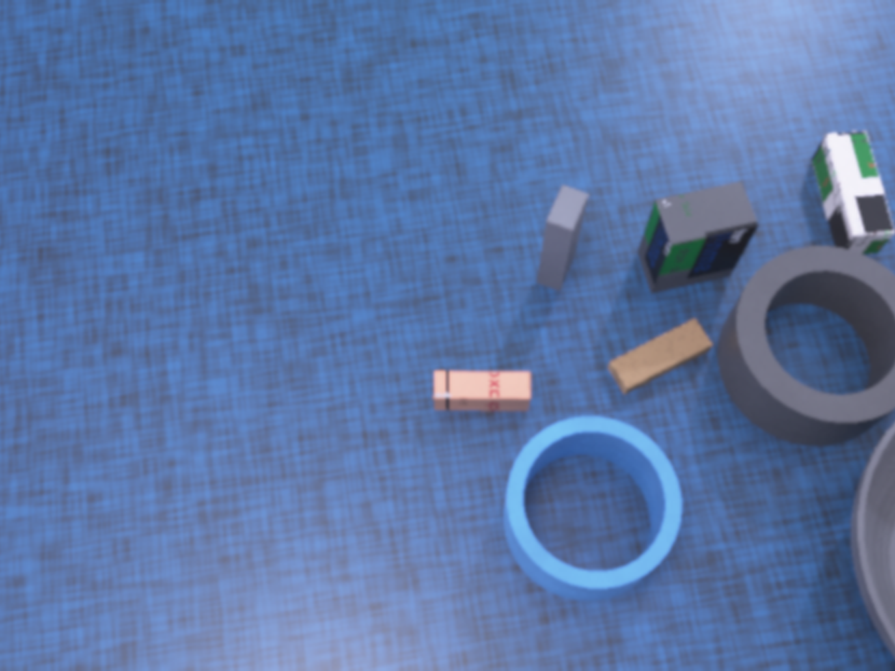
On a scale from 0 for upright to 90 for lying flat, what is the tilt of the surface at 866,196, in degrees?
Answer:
90
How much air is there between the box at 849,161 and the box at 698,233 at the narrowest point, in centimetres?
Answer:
7.0
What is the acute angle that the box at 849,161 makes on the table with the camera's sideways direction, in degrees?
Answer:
84
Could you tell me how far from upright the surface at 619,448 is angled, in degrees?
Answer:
1
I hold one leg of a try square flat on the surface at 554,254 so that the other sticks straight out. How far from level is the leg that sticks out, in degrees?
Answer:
0
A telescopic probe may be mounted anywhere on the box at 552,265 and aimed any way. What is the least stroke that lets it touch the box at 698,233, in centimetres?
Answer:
4.0
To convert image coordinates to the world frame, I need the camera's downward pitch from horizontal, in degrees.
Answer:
68
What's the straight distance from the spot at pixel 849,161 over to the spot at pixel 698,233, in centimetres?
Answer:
13.5
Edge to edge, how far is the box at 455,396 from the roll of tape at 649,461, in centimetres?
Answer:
2.5
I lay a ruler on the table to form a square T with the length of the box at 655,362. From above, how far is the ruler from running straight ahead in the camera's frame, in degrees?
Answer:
28
